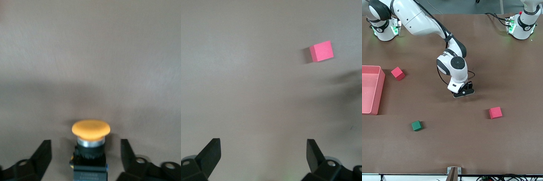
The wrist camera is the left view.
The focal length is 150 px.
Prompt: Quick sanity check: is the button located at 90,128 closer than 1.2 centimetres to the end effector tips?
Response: No

